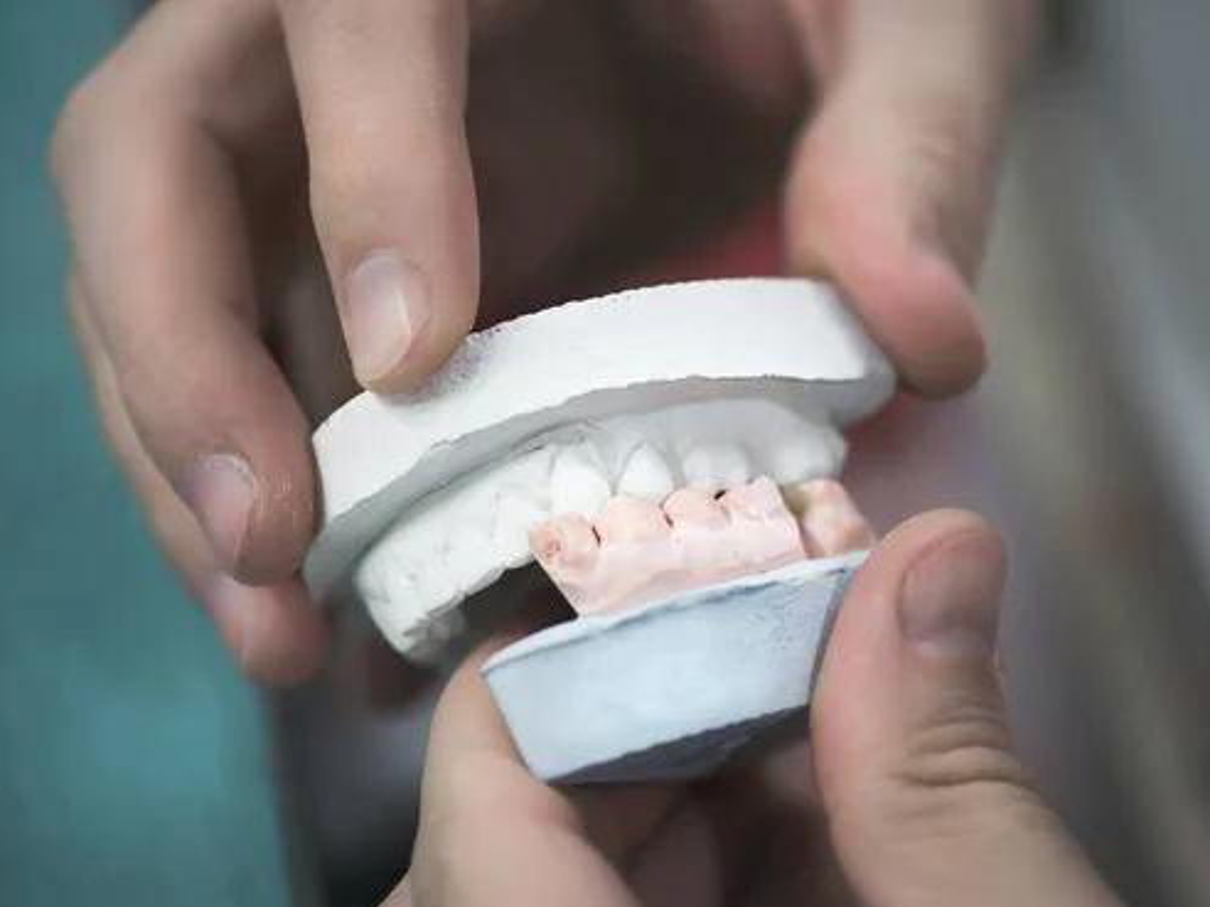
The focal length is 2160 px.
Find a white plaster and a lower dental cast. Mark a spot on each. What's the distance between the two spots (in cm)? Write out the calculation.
White plaster: at (581, 392), depth ≈ 22.2 cm
Lower dental cast: at (692, 541), depth ≈ 22.4 cm
Difference across the image ≈ 1.9 cm
Depth difference = 22.4 - 22.2 = 0.2 cm
Total distance = √(difference across the image² + depth difference²) = √(1.9² + 0.2²) = 1.9 cm
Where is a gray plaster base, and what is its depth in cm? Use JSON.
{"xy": [670, 679], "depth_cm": 22.0}
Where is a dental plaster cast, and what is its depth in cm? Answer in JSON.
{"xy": [616, 517], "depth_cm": 22.4}
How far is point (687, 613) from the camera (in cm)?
21.8
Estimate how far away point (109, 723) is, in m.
0.325
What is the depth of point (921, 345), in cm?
25.6
